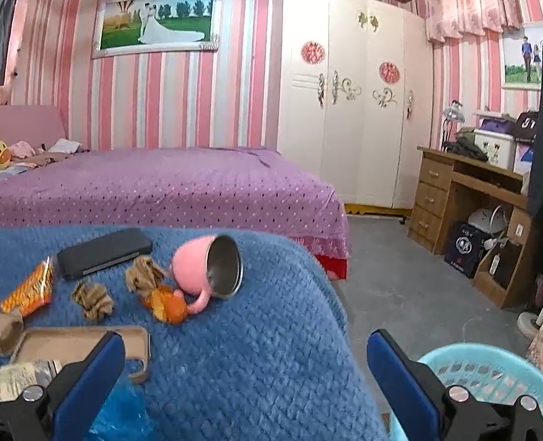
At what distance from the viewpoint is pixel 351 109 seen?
8.015 feet

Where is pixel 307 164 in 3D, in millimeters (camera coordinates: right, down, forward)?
(317, -486, 2530)

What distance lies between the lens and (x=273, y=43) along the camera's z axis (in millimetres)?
2529

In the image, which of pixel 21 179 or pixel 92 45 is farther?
pixel 92 45

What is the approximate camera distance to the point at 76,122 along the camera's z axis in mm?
2555

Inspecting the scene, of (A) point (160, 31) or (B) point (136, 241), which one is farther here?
(A) point (160, 31)

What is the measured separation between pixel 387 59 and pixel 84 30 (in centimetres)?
312.2

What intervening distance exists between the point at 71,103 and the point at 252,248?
3198 mm

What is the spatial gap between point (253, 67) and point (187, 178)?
2.16 m

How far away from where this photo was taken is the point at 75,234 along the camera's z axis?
46.2cm

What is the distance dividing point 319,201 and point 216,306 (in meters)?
0.84

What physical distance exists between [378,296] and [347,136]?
161.6 centimetres

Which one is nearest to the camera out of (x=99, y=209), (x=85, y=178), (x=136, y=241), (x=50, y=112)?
(x=136, y=241)

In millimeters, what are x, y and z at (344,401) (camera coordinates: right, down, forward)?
(67, 154, 215)

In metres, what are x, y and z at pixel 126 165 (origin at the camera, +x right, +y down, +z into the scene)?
(-0.795, -0.319, 1.479)

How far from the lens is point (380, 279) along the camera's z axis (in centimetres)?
152.1

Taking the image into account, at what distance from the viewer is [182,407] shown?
0.19 metres

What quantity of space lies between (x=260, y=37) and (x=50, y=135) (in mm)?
2360

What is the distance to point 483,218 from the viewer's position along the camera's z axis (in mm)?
1672

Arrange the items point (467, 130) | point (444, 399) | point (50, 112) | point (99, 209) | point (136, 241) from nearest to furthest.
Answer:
1. point (444, 399)
2. point (136, 241)
3. point (99, 209)
4. point (467, 130)
5. point (50, 112)

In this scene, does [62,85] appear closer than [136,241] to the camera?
No

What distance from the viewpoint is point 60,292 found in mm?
317

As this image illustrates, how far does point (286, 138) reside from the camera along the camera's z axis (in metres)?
2.43
